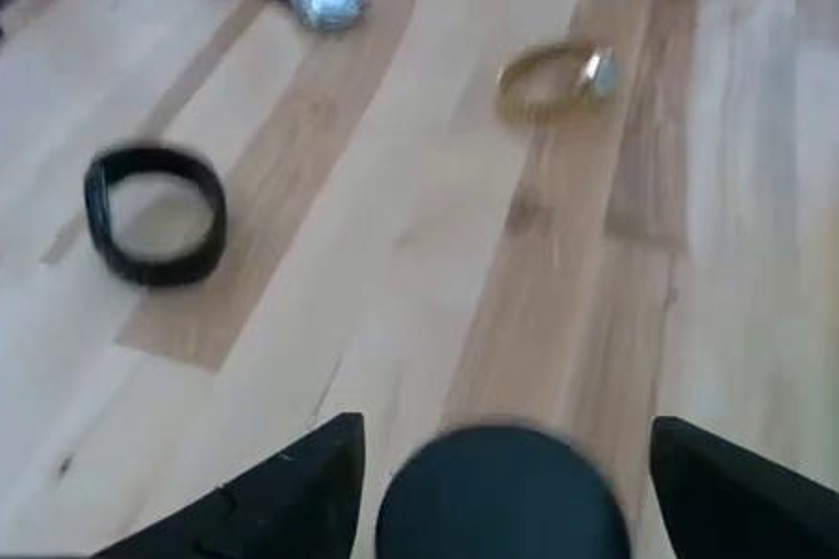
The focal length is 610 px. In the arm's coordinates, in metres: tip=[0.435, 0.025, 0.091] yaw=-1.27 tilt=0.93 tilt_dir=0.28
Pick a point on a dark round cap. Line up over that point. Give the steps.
Dark round cap: pixel (502, 532)
Where the gripper would land: (504, 456)
Gap right in the picture ≈ -0.001 m
Gap up in the picture ≈ -0.014 m
Picture right, in the arm's axes = (cos(yaw), sin(yaw)) = (cos(-1.27), sin(-1.27)) = (0.296, -0.955)
Picture up, in the arm's axes = (-sin(yaw), cos(yaw)) = (0.955, 0.296)
Move = gap right · picture right + gap up · picture up = -0.001 · (0.296, -0.955) + (-0.014) · (0.955, 0.296) = (-0.014, -0.003) m
Target = tip + move = (0.435, 0.025) + (-0.014, -0.003) = (0.421, 0.022) m
Length of the move = √((-0.014)² + (-0.003)²) = 0.014 m
Lined up already (within 0.02 m)? 0.014 < 0.02, so yes
